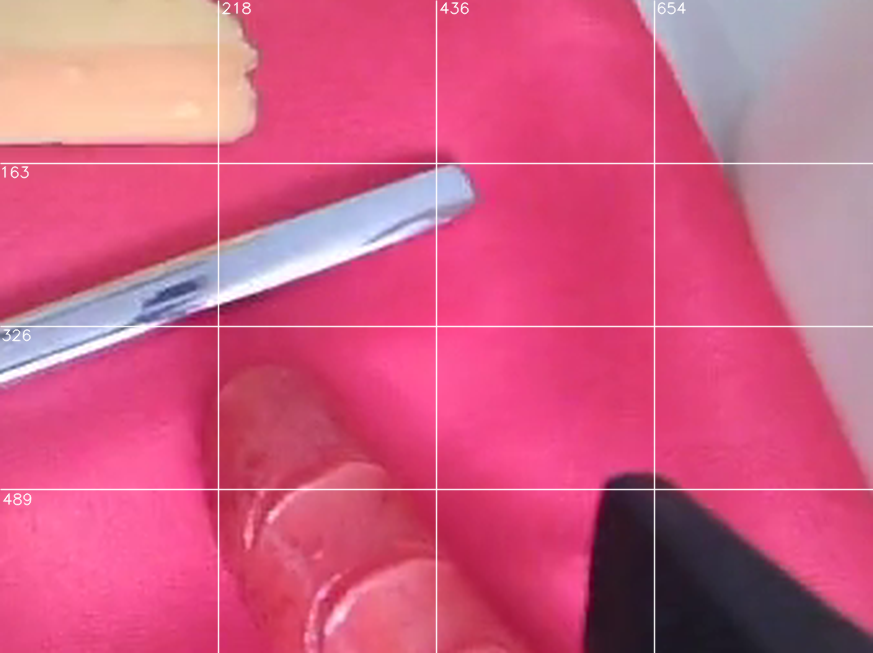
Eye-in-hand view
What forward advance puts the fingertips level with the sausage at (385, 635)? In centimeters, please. 4.5 cm
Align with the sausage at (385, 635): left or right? Right
